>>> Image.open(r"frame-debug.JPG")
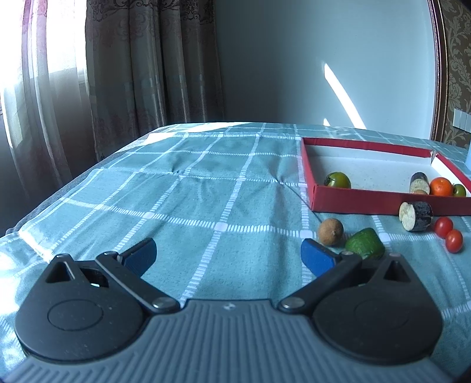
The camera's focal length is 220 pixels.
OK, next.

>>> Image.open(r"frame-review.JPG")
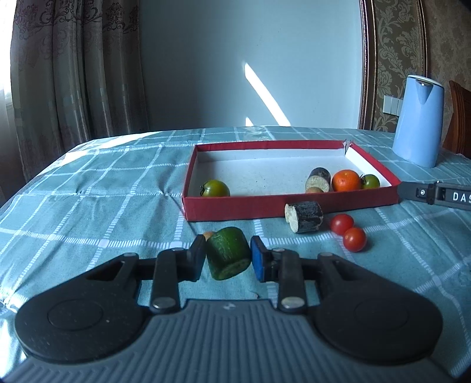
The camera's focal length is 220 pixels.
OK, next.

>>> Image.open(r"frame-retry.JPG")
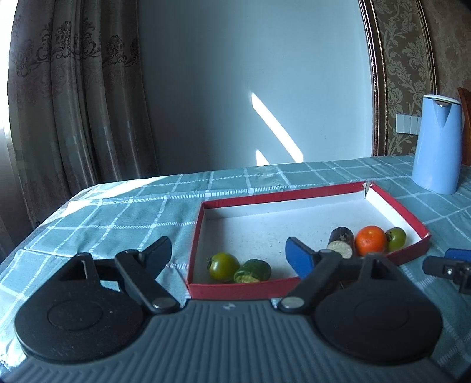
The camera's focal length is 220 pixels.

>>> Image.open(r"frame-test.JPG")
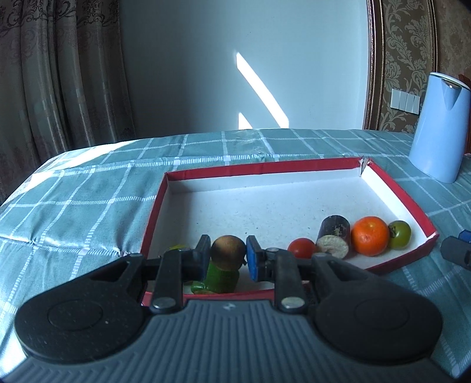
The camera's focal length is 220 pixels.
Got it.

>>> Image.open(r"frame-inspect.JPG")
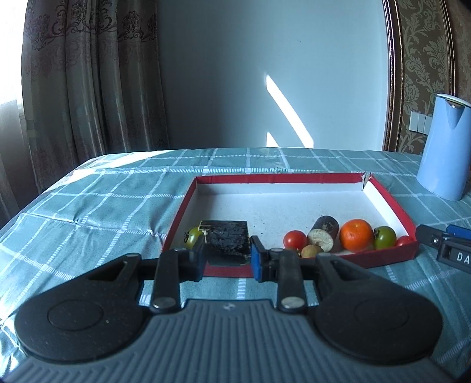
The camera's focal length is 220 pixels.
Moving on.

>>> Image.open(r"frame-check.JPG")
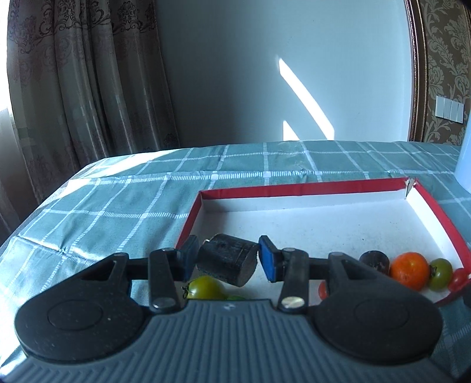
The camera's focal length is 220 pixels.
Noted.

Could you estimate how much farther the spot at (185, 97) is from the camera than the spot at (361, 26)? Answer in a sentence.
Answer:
The extra depth of the spot at (185, 97) over the spot at (361, 26) is 50.3 cm.
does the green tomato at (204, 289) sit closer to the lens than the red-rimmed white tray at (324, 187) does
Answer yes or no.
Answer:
Yes.
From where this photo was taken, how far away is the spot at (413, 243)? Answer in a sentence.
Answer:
The picture puts the spot at (413, 243) at a depth of 18.7 cm.
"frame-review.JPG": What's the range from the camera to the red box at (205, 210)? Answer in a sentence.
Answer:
Relative to the camera, the red box at (205, 210) sits at a depth of 24.6 cm.
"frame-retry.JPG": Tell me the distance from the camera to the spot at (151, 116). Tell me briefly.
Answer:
The depth of the spot at (151, 116) is 119.6 cm.
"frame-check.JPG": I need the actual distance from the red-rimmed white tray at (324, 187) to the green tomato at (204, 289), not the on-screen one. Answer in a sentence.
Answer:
The red-rimmed white tray at (324, 187) and the green tomato at (204, 289) sit about 19.9 cm from each other.
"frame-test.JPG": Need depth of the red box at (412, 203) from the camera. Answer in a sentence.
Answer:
Judging by eye, the red box at (412, 203) is 21.0 cm from the camera.
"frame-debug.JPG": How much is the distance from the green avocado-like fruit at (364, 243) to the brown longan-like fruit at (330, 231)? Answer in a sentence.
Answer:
The green avocado-like fruit at (364, 243) and the brown longan-like fruit at (330, 231) sit about 3.5 cm from each other.
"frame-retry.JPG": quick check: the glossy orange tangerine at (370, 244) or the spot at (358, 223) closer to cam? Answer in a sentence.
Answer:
Out of the glossy orange tangerine at (370, 244) and the spot at (358, 223), closest to the camera is the glossy orange tangerine at (370, 244).
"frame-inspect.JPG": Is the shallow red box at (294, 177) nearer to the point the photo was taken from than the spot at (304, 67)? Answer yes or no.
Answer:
Yes.
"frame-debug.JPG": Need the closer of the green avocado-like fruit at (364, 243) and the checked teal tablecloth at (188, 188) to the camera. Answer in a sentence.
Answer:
Weighing the green avocado-like fruit at (364, 243) against the checked teal tablecloth at (188, 188) for camera distance, the nearer is the green avocado-like fruit.
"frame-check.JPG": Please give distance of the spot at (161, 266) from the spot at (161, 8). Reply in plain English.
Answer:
Straight-line distance, the spot at (161, 266) to the spot at (161, 8): 131.9 cm.
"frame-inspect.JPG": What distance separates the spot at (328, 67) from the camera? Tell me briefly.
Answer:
The spot at (328, 67) is at a depth of 84.2 cm.
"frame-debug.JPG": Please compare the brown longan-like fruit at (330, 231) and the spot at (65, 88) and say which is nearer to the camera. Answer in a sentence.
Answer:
When the brown longan-like fruit at (330, 231) and the spot at (65, 88) are compared by distance to the camera, the closer is the brown longan-like fruit at (330, 231).
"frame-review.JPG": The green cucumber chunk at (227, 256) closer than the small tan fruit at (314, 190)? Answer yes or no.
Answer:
Yes.
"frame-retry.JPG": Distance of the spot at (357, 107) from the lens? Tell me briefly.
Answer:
The spot at (357, 107) is at a depth of 88.4 cm.
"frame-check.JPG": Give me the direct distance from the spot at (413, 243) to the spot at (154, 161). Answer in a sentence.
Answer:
A string stretched from the spot at (413, 243) to the spot at (154, 161) would measure 52.1 cm.
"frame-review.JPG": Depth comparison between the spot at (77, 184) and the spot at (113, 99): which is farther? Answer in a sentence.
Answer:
Of the spot at (77, 184) and the spot at (113, 99), the one sitting further away is the spot at (113, 99).
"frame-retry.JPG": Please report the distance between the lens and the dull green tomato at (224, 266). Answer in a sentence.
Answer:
Looking through the camera, the dull green tomato at (224, 266) is about 22.3 cm away.
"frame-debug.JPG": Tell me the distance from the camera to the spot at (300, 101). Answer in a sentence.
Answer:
The distance from the camera to the spot at (300, 101) is 107.7 cm.
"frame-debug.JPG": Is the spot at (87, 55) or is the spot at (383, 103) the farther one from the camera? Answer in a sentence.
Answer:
As for the spot at (87, 55) and the spot at (383, 103), the farther away is the spot at (383, 103).
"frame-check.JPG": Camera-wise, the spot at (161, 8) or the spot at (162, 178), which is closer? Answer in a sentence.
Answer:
Depth-wise, of the spot at (161, 8) and the spot at (162, 178), the nearer is the spot at (162, 178).
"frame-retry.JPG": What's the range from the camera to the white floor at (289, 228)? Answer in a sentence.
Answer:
The picture puts the white floor at (289, 228) at a depth of 31.9 cm.
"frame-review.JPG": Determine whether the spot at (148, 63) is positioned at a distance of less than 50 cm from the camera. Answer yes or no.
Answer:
No.
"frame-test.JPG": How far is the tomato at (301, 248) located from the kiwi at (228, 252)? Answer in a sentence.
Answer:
As the crow flies, the tomato at (301, 248) to the kiwi at (228, 252) is 8.5 cm.
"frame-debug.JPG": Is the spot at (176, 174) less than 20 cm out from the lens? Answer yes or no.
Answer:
No.
